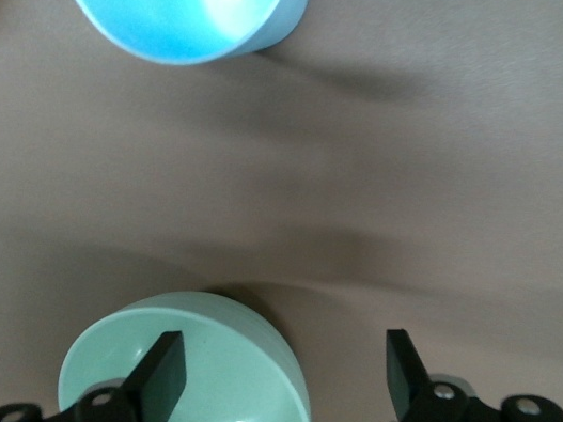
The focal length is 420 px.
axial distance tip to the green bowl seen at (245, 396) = 7.7 cm
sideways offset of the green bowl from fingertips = 3.0 cm left
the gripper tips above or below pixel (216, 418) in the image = above
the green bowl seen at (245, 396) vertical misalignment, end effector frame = 7.4 cm down
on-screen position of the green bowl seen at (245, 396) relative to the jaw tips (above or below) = below
